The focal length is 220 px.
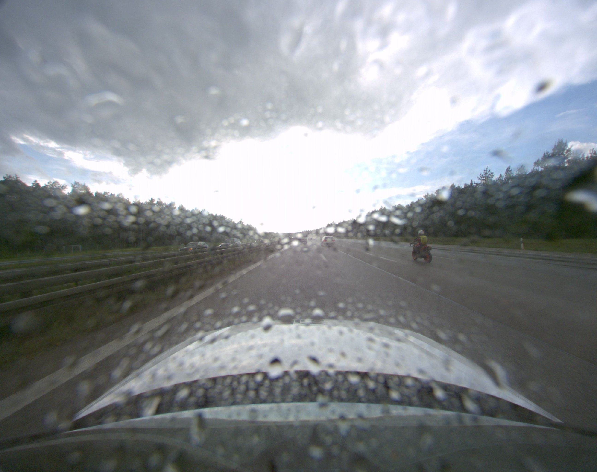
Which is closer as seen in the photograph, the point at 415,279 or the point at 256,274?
the point at 415,279

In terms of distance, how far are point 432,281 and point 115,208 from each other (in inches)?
2732

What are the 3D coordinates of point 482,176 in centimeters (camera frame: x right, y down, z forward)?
(3124, -987, 3875)

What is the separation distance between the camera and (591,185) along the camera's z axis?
26.1 metres

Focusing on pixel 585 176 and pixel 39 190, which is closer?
pixel 585 176

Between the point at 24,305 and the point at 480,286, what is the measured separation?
9.56 metres

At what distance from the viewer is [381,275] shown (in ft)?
26.7

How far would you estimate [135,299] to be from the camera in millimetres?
4970

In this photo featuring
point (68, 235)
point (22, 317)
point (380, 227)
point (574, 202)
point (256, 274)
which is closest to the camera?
point (22, 317)

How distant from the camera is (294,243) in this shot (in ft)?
140

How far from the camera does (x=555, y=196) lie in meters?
29.2

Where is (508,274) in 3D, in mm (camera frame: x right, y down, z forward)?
(7297, 1409, 7929)

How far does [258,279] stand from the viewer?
7.75 meters

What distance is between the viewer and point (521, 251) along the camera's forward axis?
57.9 ft

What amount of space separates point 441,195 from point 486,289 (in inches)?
1906

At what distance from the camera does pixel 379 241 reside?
79748 mm

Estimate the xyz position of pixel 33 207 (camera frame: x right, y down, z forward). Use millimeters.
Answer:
(-52072, -5088, 43263)

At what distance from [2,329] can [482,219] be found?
46325mm

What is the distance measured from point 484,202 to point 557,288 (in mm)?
38731

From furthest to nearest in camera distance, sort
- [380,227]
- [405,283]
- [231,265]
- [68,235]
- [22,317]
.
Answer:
[380,227], [68,235], [231,265], [405,283], [22,317]

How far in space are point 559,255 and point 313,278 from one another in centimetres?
1736

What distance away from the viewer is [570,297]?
508 cm

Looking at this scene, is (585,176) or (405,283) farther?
(585,176)
